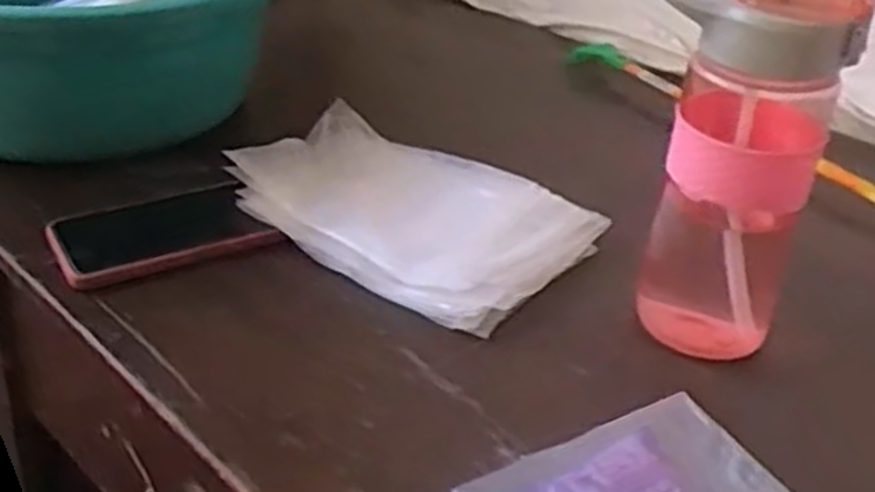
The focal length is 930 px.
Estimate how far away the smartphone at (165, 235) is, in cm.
62.8
